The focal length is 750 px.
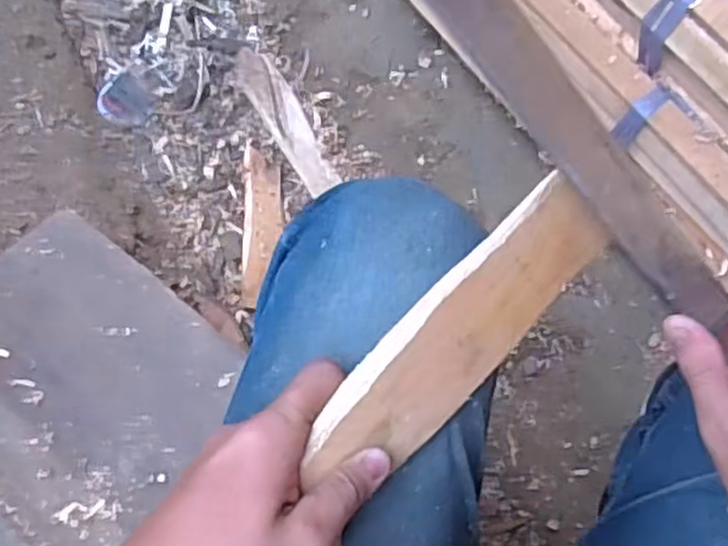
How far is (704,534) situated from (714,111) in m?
0.477

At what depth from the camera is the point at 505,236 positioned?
1.090 ft

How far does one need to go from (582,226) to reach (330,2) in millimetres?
842

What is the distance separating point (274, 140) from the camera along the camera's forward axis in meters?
1.122

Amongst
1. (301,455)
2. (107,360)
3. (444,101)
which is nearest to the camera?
(301,455)

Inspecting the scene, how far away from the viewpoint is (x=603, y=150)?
34.2cm

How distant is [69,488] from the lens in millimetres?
775

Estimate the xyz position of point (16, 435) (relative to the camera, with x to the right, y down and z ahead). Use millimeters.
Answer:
(-368, 172, 790)

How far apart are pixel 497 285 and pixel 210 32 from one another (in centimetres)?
97.0

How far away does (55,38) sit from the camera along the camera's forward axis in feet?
3.730

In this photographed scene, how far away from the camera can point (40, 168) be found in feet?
3.431

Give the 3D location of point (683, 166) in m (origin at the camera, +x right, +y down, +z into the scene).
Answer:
(0.316, -0.105, 0.736)

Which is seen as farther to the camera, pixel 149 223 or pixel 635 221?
pixel 149 223

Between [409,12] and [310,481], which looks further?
[409,12]

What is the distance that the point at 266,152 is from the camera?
1.115m

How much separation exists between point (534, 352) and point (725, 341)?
24.18 inches

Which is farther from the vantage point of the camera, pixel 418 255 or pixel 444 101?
pixel 444 101

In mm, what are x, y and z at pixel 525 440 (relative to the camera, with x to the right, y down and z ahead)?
(203, 210, 935)

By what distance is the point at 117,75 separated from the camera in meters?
1.145

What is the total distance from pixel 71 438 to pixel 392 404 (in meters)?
0.579

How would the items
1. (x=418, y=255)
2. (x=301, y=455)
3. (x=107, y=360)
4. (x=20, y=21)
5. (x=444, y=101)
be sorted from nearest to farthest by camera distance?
(x=301, y=455)
(x=418, y=255)
(x=107, y=360)
(x=444, y=101)
(x=20, y=21)

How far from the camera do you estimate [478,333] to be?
34.2 cm

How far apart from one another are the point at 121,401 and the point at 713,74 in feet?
2.234
